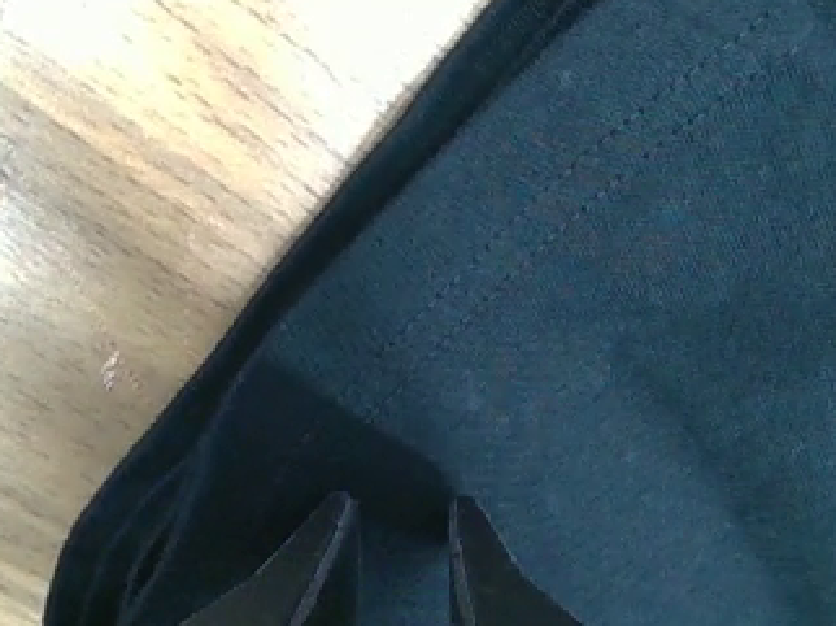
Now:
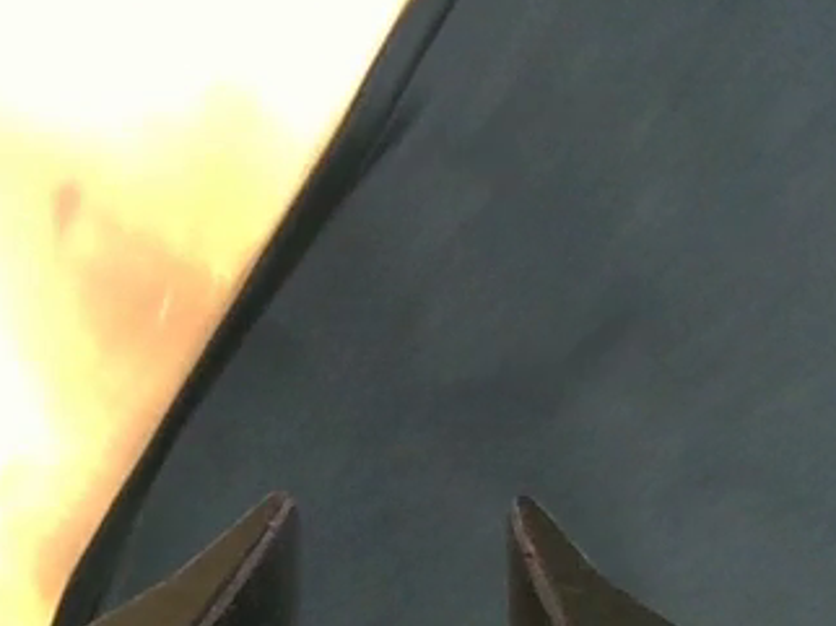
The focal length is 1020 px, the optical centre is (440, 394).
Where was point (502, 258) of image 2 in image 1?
[587, 308]
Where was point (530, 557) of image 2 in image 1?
on the gripper
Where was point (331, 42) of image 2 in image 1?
out of view
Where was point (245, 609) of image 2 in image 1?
on the gripper
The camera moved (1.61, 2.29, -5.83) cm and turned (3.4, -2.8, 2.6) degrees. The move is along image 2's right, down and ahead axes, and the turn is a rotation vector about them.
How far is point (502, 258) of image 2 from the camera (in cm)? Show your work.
In image 1: (587, 308)
Lens distortion: small
Without the rotation = (587, 308) rotated by (-3.4, 2.8, -2.6) degrees = (635, 361)
Shift in x = 635 - 502 = 133 px
Pixels from centre = 635 - 440 = 195 px
Depth = (focal length * move right - pixels from centre * move ahead) / shift = (1020 * 1.61 - 195 * (-5.83)) / 133 = (1642.2 - (-1136.85)) / 133 = 2779.05 / 133 = 20.9 cm
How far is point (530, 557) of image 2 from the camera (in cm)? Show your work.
In image 1: it moves with the camera, so can't triangulate
Estimated depth: about 12.0 cm
